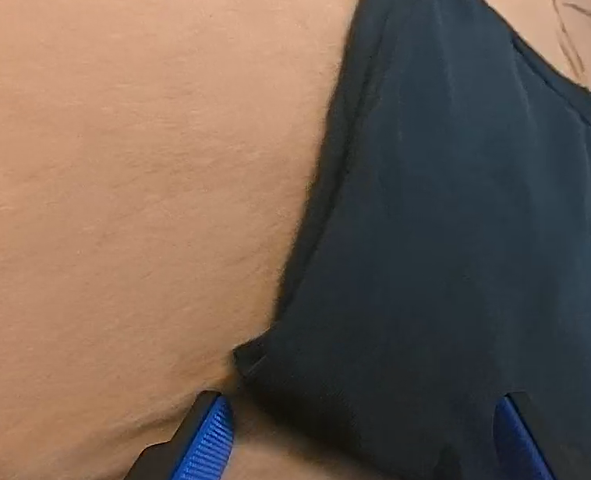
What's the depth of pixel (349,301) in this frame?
About 13.5 centimetres
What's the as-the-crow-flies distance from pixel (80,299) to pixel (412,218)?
About 10.8 centimetres
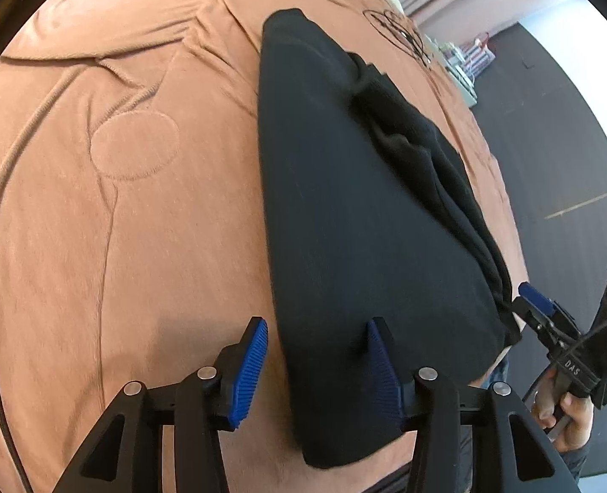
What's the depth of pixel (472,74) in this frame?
About 112.3 centimetres
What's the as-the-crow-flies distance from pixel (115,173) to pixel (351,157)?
About 13.9 centimetres
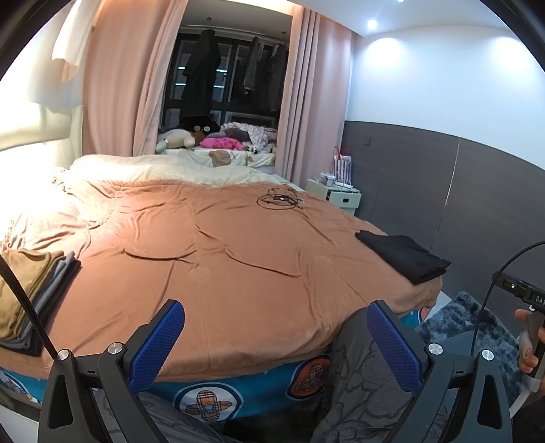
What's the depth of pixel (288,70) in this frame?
About 160.9 centimetres
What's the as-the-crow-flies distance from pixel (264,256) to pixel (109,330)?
About 44.7 centimetres
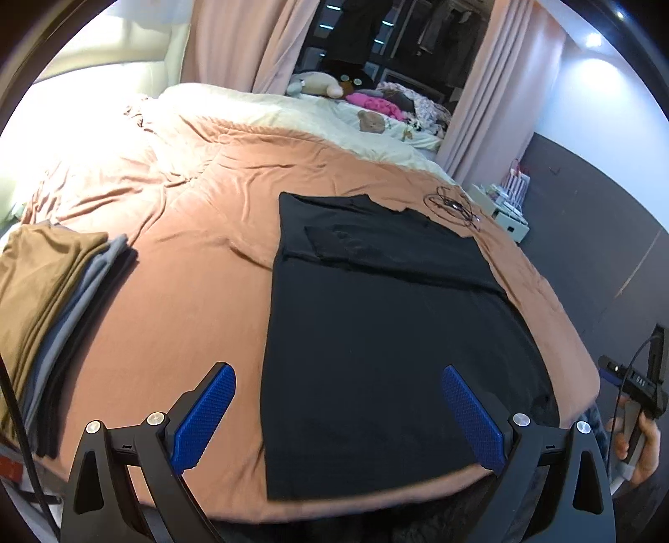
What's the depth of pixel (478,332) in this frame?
About 41.7 centimetres
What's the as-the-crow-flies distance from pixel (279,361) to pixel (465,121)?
About 177.6 centimetres
